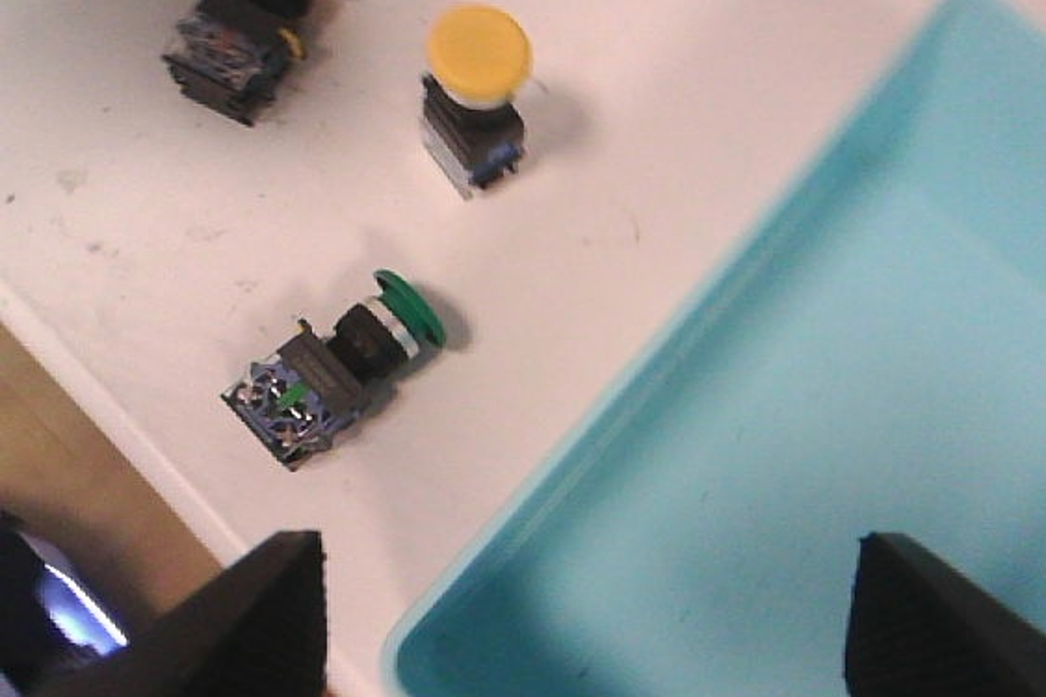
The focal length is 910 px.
grip width for the yellow button @ (480, 54)	0.036 m
range to the yellow button @ (480, 54)	0.324 m
